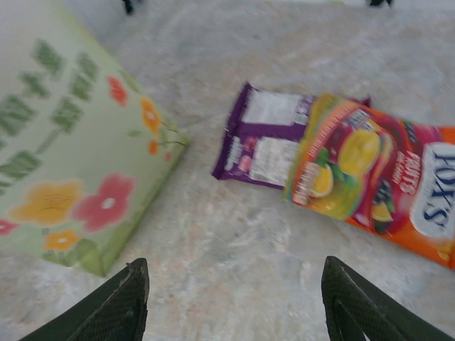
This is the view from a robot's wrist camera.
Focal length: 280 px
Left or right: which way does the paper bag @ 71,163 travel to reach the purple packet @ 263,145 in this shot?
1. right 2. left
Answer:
1
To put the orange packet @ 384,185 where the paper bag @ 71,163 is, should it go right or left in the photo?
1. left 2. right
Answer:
1
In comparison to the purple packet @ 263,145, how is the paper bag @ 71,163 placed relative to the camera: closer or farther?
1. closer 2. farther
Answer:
1
